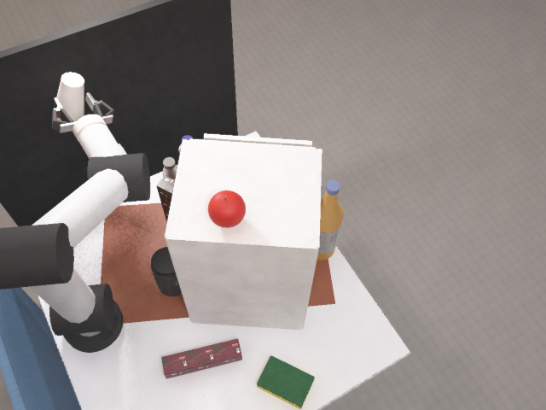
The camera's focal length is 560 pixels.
Question: From where this photo was taken, how far away is the cup at pixel <72, 95> (meters)? Return JSON.
Answer: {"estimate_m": 1.31}

Question: From where this photo was taken, how far away is the jar at pixel <165, 272> (meters)? Return JSON.
Answer: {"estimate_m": 1.32}

Question: From where this photo was taken, how far away is the sponge at pixel <285, 382> (meters)? Return JSON.
Answer: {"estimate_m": 1.29}

Question: From where this photo was taken, how far away is the spot at <174, 372> (meters)? Return JSON.
Answer: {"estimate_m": 1.30}

Question: From where this photo was taken, how far away is the spot at <264, 261> (meters)? Return JSON.
Answer: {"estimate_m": 1.07}

